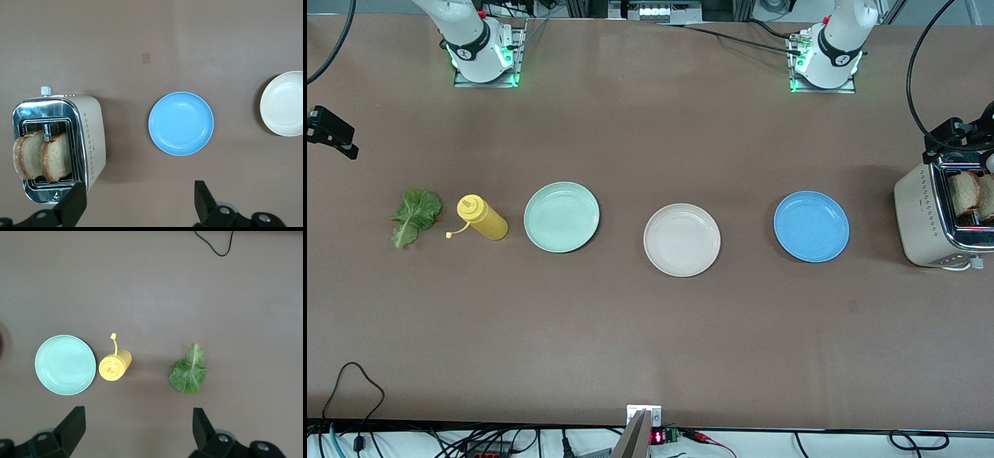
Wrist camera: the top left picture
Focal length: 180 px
How far does the blue plate near x=180, y=123 lie from the point of view of this shot? No need to be exact. Don't use digits.

Twenty-three inches.

For the log: distance between the spot at pixel x=207, y=84 and the beige plate near x=284, y=103? No need to be exact. Don't use digits.

Ten inches.

How far back from the lens is the beige plate near x=284, y=103? No need to be exact. Don't use digits.

Twenty-two inches.

